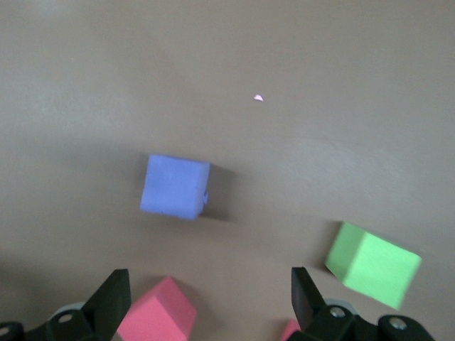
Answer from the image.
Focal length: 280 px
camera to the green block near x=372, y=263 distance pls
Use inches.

11.0

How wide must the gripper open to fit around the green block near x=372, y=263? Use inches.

2.3

